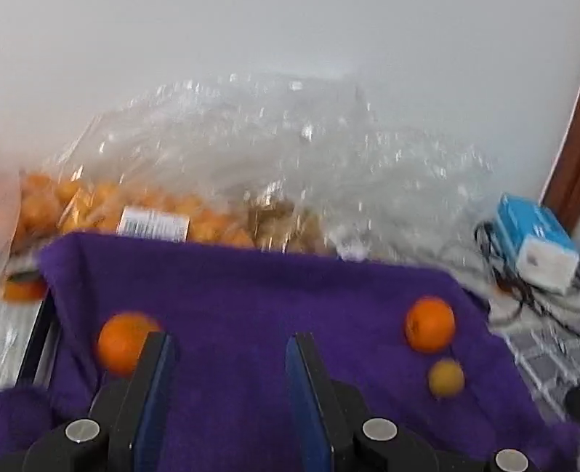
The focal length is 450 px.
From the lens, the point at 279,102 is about 15.4in away.
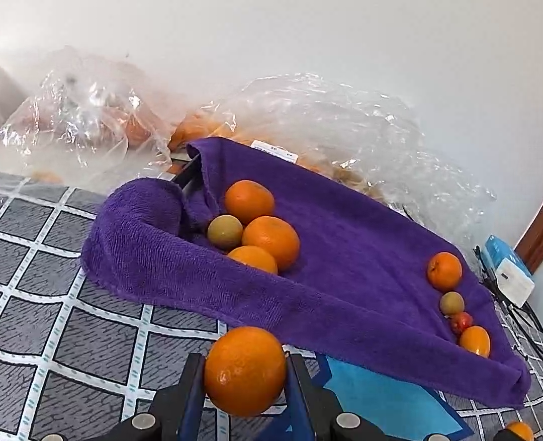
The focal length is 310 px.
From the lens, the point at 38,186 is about 7.3in away.
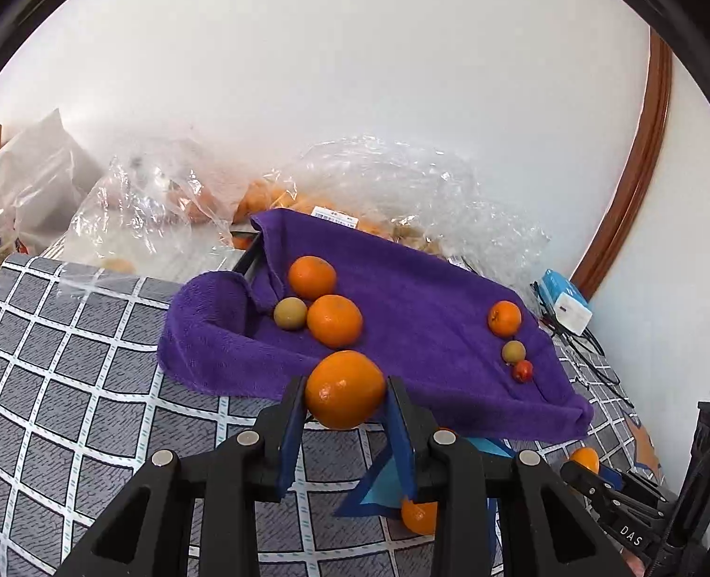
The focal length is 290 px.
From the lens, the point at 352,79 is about 13.3in away.
